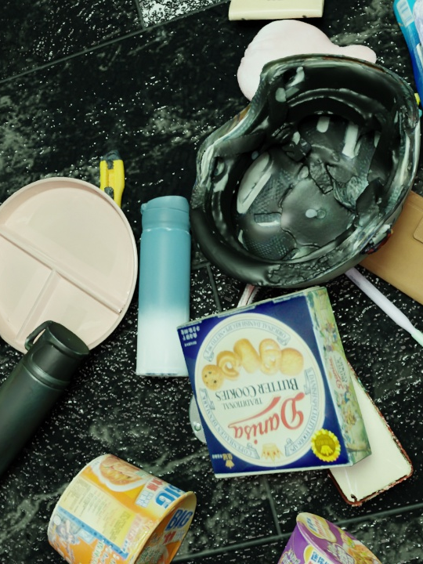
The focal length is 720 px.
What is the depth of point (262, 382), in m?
0.755
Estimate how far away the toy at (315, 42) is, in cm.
87.7
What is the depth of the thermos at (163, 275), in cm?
87.1
